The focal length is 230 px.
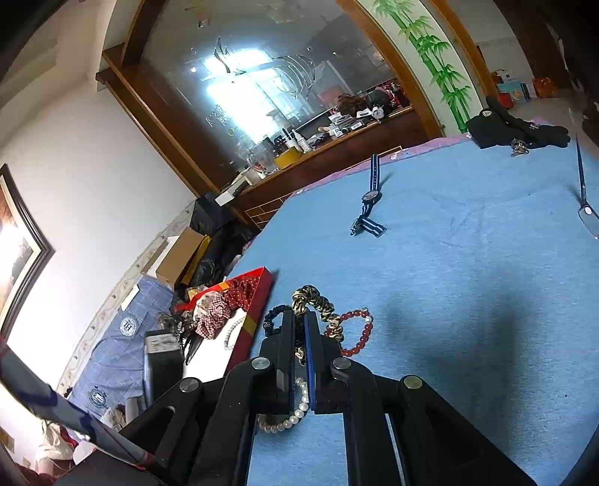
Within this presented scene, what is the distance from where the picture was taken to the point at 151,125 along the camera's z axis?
1.196 meters

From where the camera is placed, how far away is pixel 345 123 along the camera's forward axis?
69.7cm

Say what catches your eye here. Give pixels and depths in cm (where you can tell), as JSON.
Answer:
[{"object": "striped-strap watch", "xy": [369, 202], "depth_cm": 43.3}, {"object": "leopard-print scrunchie", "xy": [318, 305]}]

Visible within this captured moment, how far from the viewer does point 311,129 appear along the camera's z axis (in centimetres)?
90.1

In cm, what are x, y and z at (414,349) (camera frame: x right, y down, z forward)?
(11.5, 8.7, 18.9)

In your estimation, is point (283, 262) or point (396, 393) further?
point (283, 262)

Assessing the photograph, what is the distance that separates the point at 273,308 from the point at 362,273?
0.160 metres

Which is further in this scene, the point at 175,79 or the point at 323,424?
the point at 175,79

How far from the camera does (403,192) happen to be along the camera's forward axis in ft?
1.294

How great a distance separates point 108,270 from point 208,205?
0.903 meters

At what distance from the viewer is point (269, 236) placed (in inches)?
25.30

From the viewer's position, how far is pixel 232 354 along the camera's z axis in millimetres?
305

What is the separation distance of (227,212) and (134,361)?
115.1cm

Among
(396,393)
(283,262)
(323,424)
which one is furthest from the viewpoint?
(283,262)

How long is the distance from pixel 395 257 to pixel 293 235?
0.976ft

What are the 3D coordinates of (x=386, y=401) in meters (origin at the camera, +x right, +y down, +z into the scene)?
(0.030, 0.048, 0.061)

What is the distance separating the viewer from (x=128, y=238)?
4.485 ft

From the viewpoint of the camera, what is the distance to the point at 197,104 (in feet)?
3.524
